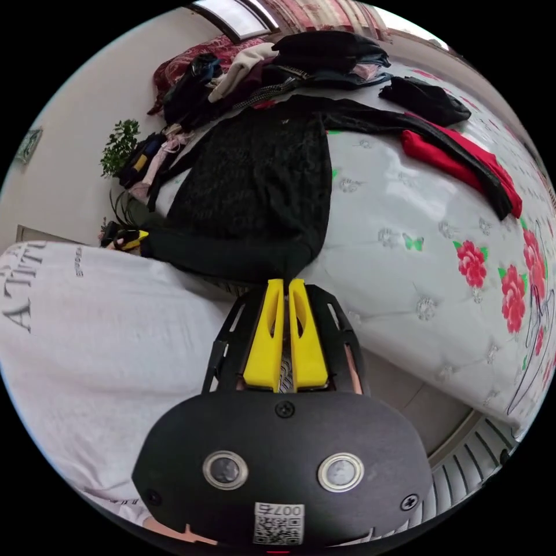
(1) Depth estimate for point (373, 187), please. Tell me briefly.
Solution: The camera is separated from point (373, 187) by 23.0 centimeters.
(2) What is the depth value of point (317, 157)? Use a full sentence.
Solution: Relative to the camera, point (317, 157) sits at a depth of 27.2 centimeters.
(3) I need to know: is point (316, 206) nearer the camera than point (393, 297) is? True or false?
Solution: false
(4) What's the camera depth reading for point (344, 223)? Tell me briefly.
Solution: Judging by eye, point (344, 223) is 24.2 centimeters from the camera.
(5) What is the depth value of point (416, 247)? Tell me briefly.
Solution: The distance from the camera to point (416, 247) is 19.2 centimeters.
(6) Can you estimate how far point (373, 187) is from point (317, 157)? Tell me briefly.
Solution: From point (317, 157) to point (373, 187) it is 13.4 centimeters.
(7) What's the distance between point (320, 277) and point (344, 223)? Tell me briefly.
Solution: The distance of point (320, 277) from point (344, 223) is about 9.8 centimeters.
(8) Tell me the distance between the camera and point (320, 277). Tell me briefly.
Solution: The z-distance from the camera to point (320, 277) is 24.7 centimeters.
